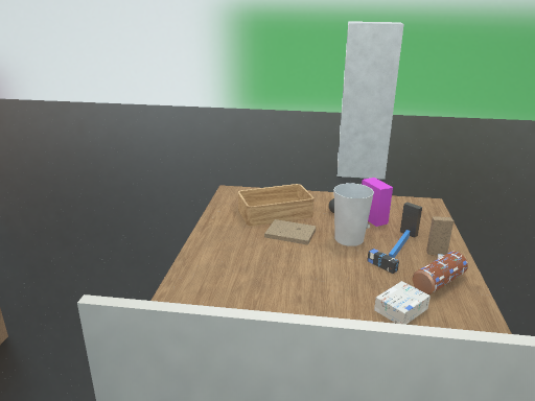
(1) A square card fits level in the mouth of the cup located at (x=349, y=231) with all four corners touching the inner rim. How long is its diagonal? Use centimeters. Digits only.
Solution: 9
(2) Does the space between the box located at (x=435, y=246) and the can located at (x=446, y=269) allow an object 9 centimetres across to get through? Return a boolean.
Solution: false
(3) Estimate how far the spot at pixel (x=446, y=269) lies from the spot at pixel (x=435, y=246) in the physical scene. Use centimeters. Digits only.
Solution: 14
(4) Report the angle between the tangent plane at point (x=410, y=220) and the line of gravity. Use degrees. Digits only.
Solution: 0
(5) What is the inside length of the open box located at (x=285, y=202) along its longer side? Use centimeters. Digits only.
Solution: 18
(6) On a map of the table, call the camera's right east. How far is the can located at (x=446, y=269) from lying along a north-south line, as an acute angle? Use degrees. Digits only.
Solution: 51
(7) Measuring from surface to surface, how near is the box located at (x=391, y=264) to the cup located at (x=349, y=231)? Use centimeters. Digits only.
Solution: 6
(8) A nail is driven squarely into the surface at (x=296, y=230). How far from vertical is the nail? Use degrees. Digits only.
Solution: 0
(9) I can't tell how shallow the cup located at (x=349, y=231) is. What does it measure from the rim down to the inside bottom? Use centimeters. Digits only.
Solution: 13
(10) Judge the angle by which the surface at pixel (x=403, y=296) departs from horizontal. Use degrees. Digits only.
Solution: 0
